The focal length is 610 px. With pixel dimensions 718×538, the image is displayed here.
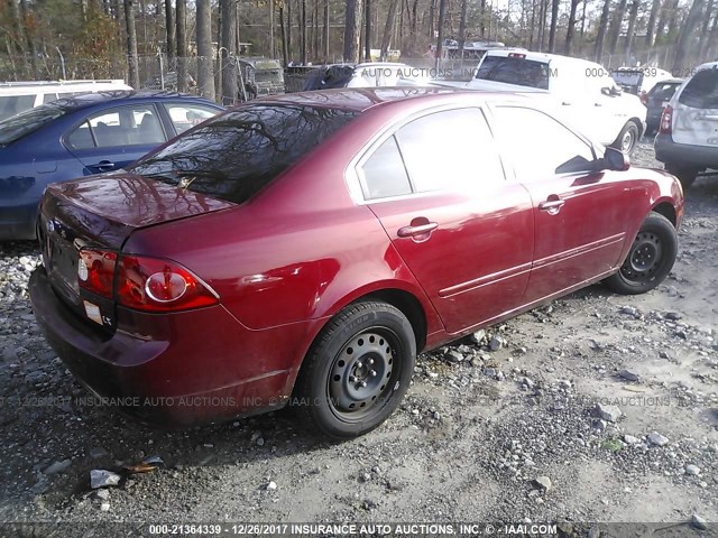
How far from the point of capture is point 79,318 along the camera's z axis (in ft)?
9.04

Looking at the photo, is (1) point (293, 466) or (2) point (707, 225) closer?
(1) point (293, 466)

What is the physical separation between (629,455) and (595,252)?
1.66 metres

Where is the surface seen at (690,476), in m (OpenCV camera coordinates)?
(1.57, 0.98, 2.88)

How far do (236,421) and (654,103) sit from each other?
16.4 meters

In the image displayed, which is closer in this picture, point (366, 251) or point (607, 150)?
point (366, 251)

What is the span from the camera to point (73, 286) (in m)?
2.72

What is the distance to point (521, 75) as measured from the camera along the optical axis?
440 inches

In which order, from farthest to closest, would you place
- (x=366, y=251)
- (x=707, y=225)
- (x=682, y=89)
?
1. (x=682, y=89)
2. (x=707, y=225)
3. (x=366, y=251)

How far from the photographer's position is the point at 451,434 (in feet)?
10.5

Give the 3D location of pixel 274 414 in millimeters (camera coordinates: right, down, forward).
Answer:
(-454, 779, 3275)

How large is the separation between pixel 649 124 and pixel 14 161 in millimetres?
15371

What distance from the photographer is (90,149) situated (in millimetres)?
5902

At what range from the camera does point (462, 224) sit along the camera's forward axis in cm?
329

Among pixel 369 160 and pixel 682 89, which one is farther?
pixel 682 89

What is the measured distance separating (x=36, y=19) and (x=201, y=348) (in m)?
30.4

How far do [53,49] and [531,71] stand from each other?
22.4m

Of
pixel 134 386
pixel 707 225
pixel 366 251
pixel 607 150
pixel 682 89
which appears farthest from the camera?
pixel 682 89

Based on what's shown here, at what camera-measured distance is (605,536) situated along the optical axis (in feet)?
8.28

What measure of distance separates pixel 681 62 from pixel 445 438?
3261cm

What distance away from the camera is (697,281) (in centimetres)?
543

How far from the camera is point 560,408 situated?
3422 millimetres

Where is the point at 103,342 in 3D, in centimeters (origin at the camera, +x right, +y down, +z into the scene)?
(-106, 30, 253)
